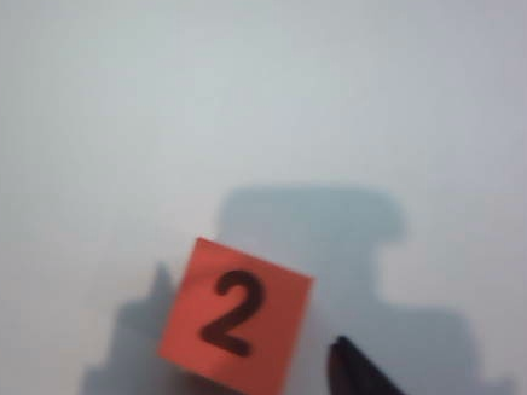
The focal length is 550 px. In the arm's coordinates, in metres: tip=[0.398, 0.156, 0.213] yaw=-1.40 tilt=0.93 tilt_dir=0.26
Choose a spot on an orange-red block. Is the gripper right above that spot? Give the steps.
Orange-red block: at (236, 317)
Where the gripper would land: (197, 358)
Error right in the picture: about 0.016 m
Error up in the picture: about 0.016 m
Picture right, in the arm's axes = (cos(yaw), sin(yaw)) = (cos(-1.40), sin(-1.40)) = (0.170, -0.985)
Picture up, in the arm's axes = (-sin(yaw), cos(yaw)) = (0.985, 0.170)
Move = error right * picture right + error up * picture up = 0.016 * (0.170, -0.985) + 0.016 * (0.985, 0.170) = (0.018, -0.013) m
New position = tip + move = (0.398, 0.156) + (0.018, -0.013) = (0.416, 0.143) m
Length of the move = sqrt(0.018^2 + (-0.013)^2) = 0.022 m
Lined up (within 0.02 m)? 0.022 >= 0.02, so no
